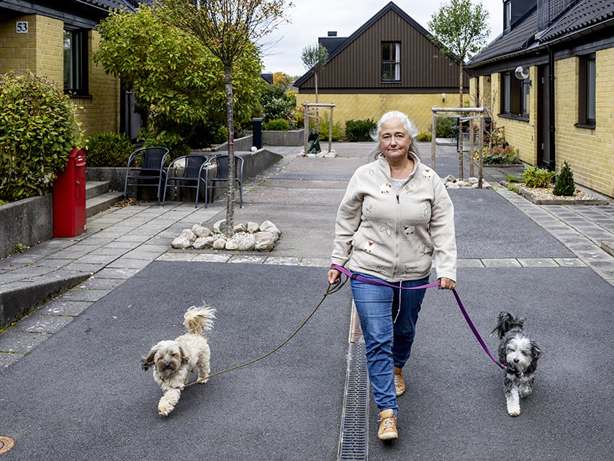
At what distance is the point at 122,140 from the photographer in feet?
51.8

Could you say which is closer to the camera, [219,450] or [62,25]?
[219,450]

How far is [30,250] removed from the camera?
995cm

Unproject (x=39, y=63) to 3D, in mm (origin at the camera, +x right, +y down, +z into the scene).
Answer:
(-4899, -3057, 15084)

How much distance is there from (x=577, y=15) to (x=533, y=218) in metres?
6.88

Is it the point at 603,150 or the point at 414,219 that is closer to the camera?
the point at 414,219

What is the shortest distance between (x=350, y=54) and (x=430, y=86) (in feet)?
13.8

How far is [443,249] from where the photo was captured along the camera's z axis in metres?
4.75

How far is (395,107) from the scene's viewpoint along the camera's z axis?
1587 inches

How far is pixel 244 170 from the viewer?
18.5 m

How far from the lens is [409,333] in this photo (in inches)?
200

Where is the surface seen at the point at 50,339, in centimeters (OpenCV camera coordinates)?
(-206, 88, 660)

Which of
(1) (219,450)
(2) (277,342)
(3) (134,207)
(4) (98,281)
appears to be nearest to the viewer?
(1) (219,450)

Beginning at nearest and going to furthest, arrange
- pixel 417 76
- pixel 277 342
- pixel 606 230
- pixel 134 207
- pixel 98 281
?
pixel 277 342, pixel 98 281, pixel 606 230, pixel 134 207, pixel 417 76

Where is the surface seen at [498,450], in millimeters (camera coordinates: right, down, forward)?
(1054, 1211, 4508)

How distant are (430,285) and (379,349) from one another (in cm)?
49

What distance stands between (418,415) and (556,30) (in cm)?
1481

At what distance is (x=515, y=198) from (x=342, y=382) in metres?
10.6

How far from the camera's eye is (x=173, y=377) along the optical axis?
518cm

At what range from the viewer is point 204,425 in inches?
194

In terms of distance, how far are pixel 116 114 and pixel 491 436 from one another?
1641 cm

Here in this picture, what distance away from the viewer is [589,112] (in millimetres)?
16723

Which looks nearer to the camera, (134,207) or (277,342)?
(277,342)
